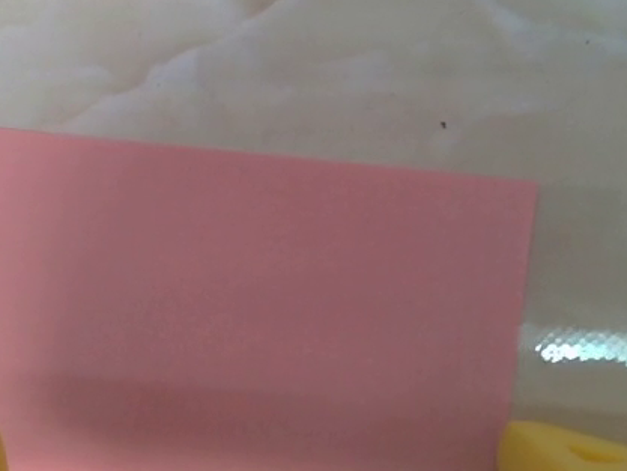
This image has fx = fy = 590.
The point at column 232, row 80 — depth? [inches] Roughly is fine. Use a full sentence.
The point at column 232, row 80 appears at a camera distance of 4 inches.

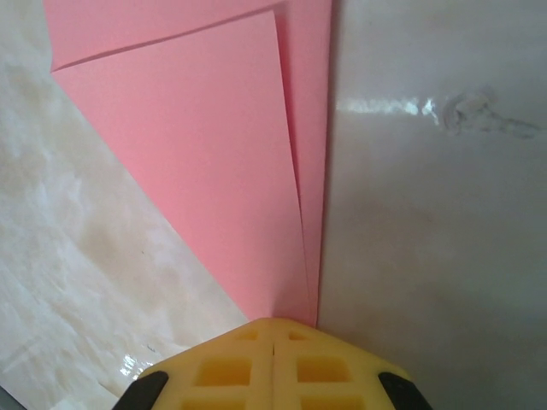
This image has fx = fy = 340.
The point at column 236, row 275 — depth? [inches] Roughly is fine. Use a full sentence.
The point at column 236, row 275 appears at a camera distance of 4 inches.

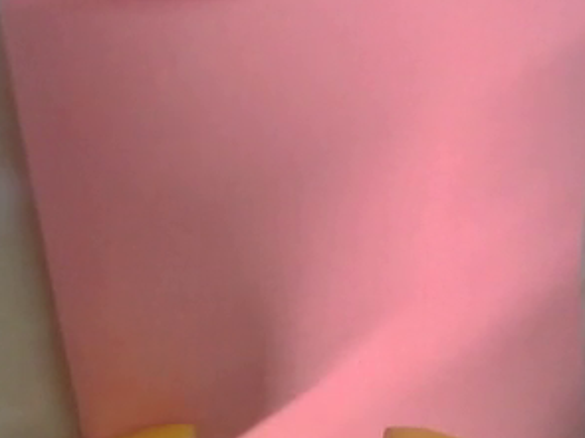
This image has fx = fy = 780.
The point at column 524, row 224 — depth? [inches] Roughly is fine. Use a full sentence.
The point at column 524, row 224 appears at a camera distance of 5 inches.

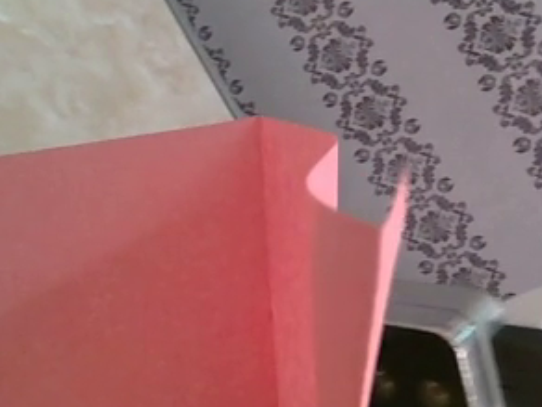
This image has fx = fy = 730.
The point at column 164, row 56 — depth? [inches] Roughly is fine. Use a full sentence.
The point at column 164, row 56 appears at a camera distance of 23 inches.

